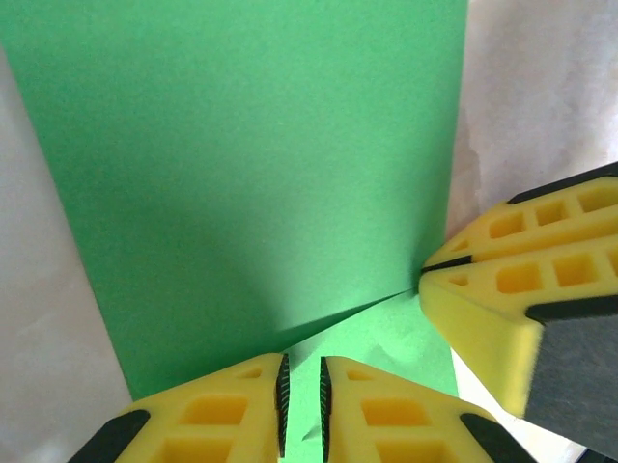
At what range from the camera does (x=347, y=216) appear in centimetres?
10.0

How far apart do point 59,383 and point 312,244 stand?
6.1 cm

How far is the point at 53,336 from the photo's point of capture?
7.0 centimetres

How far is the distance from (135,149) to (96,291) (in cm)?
2.8

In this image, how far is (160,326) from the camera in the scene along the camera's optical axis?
0.266ft

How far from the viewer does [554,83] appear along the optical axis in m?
0.135

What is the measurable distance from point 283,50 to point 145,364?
72 mm

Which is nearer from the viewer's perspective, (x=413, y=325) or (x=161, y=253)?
(x=161, y=253)

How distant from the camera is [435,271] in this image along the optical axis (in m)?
0.114

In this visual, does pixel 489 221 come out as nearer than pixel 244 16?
No

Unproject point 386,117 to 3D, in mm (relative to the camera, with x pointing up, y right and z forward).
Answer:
(30, 22, 98)

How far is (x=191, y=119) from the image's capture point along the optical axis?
0.072 meters

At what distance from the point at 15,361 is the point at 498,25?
0.474ft

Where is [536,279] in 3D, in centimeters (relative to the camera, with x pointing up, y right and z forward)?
(-1.1, 5.8, 9.3)

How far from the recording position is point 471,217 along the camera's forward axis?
0.430 feet

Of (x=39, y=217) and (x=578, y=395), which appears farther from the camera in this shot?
(x=578, y=395)

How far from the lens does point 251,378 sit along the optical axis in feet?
0.253
